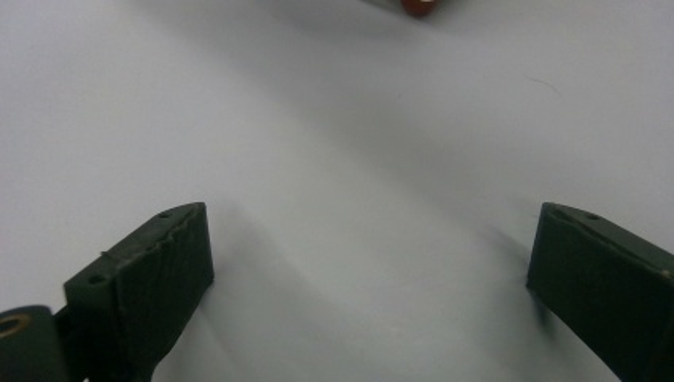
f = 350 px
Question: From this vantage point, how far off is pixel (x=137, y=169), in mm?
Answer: Approx. 116 mm.

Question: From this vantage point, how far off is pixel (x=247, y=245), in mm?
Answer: Approx. 103 mm.

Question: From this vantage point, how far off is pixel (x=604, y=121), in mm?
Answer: Approx. 122 mm.

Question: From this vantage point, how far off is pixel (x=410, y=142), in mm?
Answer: Approx. 119 mm.

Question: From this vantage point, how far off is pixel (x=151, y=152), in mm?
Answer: Approx. 119 mm.

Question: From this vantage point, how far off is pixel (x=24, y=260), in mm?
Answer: Approx. 102 mm.

